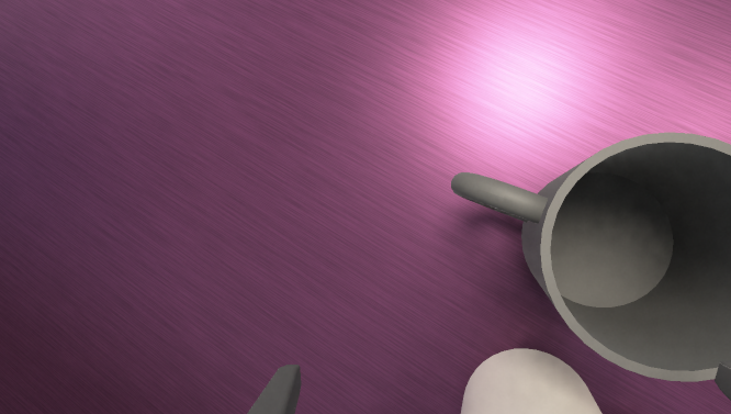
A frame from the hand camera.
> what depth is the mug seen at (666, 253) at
The mug seen at (666, 253) appears at a camera distance of 19.8 centimetres.
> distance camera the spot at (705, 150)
From where the picture was taken, the spot at (705, 150) is about 12.3 centimetres away.
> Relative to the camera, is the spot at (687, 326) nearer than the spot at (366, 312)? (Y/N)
Y
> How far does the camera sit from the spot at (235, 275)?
The depth of the spot at (235, 275) is 27.1 centimetres.
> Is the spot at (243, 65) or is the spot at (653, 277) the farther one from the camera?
Of the spot at (243, 65) and the spot at (653, 277), the one with the larger depth is the spot at (243, 65).
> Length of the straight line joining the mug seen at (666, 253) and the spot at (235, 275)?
Measured in 3D, the distance from the mug seen at (666, 253) to the spot at (235, 275) is 23.8 centimetres.
